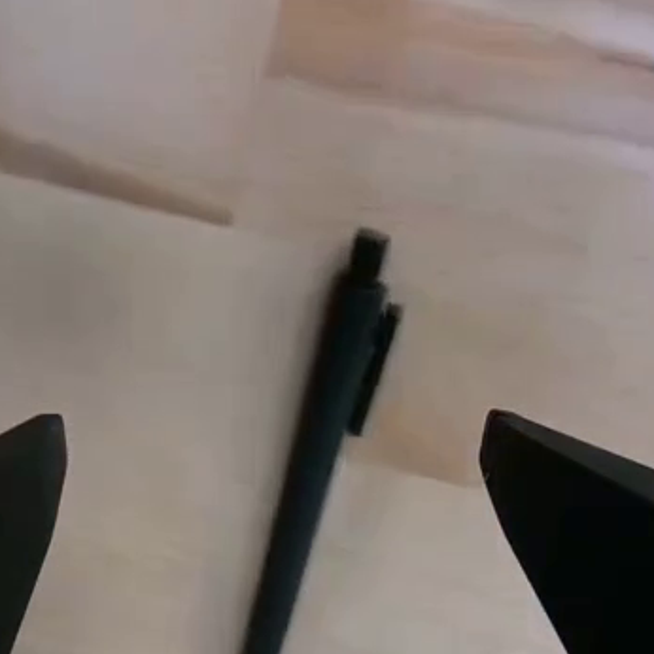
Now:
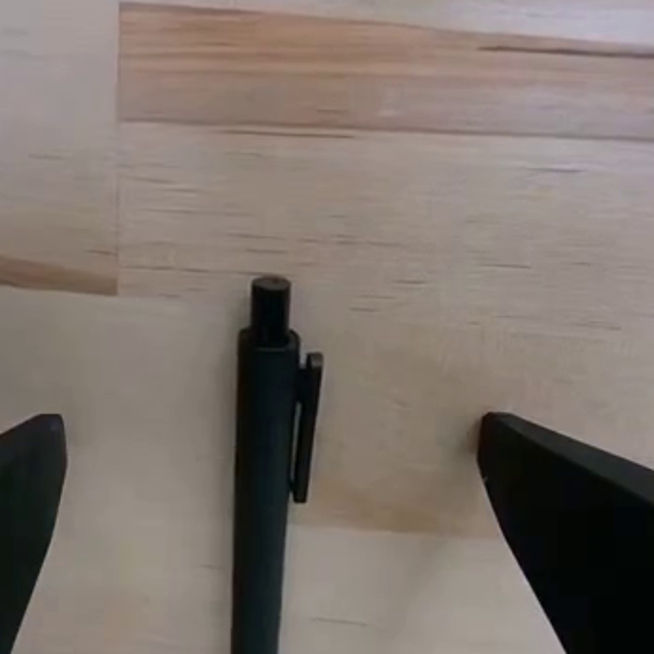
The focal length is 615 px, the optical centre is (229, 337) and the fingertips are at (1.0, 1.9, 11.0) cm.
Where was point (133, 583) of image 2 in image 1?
[184, 493]
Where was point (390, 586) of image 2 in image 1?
[419, 529]
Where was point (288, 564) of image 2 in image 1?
[330, 494]
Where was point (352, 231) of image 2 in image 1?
[452, 200]
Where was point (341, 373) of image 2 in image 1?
[416, 323]
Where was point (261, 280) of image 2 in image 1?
[365, 231]
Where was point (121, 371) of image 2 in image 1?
[219, 294]
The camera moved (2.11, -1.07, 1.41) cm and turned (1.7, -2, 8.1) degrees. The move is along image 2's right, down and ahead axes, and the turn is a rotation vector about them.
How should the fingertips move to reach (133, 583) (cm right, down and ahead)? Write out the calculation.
Match in image 1: (184, 493)
Lens distortion: small
Without the rotation = (184, 493) rotated by (-1.7, 2, -8.1) degrees = (229, 516)
Disparity in x = 229 − 133 = 96 px
Pixels from centre = 229 − 229 = 0 px
Depth = (focal length × move right − pixels from centre × move ahead) / disparity = (615 × 2.11 − 0 × 1.41) / 96 = (1297.65 − 0) / 96 = 1297.65 / 96 = 13.5 cm
Right of the camera = (x − centre x) × depth / focal length = (133 − 229) × 13.5 / 615 = -2.1 cm
Down from the camera = (y − centre y) × depth / focal length = (583 − 337) × 13.5 / 615 = 5.4 cm
From the fingertips = (right, down, depth) − fingertips = (-2.1, 5.4, 13.5) − (1.0, 1.9, 11.0) = (-3.1, 3.5, 2.5) cm
Is that point where the fingertips would close? no
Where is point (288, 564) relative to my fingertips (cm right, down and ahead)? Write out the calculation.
Match in image 1: (330, 494)
Lens distortion: small
Without the rotation = (330, 494) rotated by (-1.7, 2, -8.1) degrees = (376, 497)
Disparity in x = 376 − 288 = 88 px
Pixels from centre = 376 − 229 = 147 px
Depth = (focal length × move right − pixels from centre × move ahead) / disparity = (615 × 2.11 − 147 × 1.41) / 88 = (1297.65 − 207.27) / 88 = 1090.38 / 88 = 12.4 cm
Right of the camera = (x − centre x) × depth / focal length = (288 − 229) × 12.4 / 615 = 1.2 cm
Down from the camera = (y − centre y) × depth / focal length = (564 − 337) × 12.4 / 615 = 4.6 cm
From the fingertips = (right, down, depth) − fingertips = (1.2, 4.6, 12.4) − (1.0, 1.9, 11.0) = (0.2, 2.7, 1.4) cm
Is that point where the fingertips would close? no
